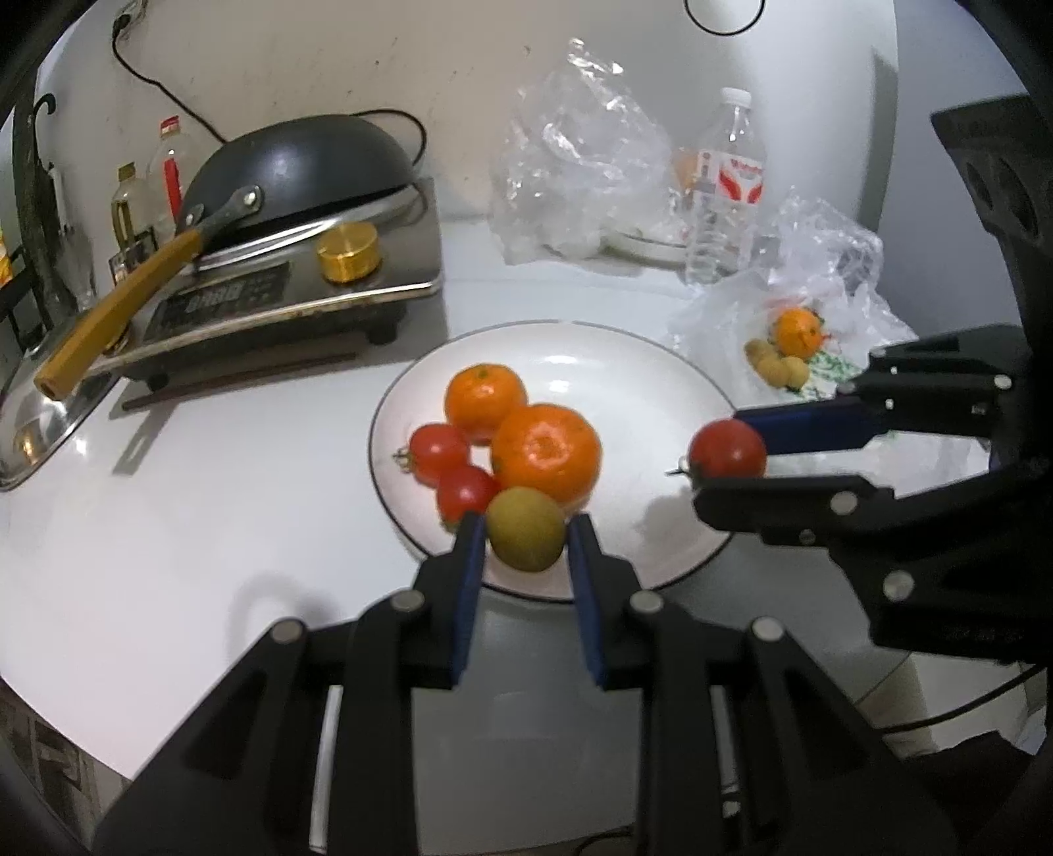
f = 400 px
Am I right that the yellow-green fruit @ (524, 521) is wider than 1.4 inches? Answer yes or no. No
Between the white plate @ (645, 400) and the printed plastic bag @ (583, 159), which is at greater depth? The printed plastic bag
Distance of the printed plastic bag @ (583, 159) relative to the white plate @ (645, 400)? About 9.8 inches
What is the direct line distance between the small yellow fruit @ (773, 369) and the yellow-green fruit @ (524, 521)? About 8.8 inches
